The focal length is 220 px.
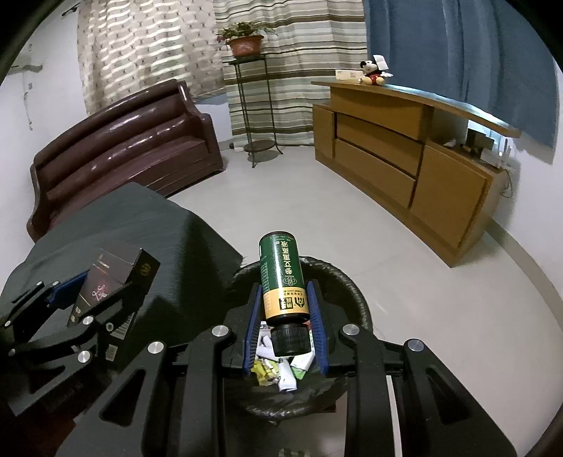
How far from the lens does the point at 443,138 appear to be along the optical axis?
69.9 cm

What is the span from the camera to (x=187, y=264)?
0.214m

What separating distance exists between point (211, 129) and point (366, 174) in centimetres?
120.2

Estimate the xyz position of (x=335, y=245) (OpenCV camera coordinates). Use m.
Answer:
(0.240, 0.037, 0.999)

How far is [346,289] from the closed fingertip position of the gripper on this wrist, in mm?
172

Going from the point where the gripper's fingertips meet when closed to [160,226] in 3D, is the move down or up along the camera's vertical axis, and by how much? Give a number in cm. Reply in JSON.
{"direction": "up", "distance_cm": 5.0}

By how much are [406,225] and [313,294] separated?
1.111 meters

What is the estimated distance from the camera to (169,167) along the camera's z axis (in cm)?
144.2

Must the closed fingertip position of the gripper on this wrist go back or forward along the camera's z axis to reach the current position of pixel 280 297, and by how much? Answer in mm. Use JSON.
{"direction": "back", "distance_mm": 31}

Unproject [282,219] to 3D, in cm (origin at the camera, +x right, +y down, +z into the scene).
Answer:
(-1.3, -9.9, 119.2)

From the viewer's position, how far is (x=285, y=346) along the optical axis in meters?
0.092

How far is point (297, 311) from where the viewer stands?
0.311ft

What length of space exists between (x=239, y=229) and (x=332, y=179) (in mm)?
734

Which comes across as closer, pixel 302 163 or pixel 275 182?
pixel 275 182

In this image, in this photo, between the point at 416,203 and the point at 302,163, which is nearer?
the point at 416,203

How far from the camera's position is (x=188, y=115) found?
1.617 m

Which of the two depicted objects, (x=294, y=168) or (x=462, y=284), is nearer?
(x=462, y=284)

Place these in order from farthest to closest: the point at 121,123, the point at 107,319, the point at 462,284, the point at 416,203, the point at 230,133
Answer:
the point at 230,133, the point at 121,123, the point at 416,203, the point at 462,284, the point at 107,319

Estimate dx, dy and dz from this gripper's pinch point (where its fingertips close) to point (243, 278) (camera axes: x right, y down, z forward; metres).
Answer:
(-0.065, 0.027, 0.197)

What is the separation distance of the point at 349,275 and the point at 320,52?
173.4 cm

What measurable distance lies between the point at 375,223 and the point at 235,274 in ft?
3.101

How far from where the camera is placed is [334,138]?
1315 mm

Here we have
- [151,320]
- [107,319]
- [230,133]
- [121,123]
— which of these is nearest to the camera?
[107,319]

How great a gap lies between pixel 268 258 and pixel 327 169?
158.7cm

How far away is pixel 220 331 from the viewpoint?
0.238ft

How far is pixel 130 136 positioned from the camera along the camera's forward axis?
149.3cm

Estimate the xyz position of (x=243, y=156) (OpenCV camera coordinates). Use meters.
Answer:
(-0.399, -0.782, 1.974)
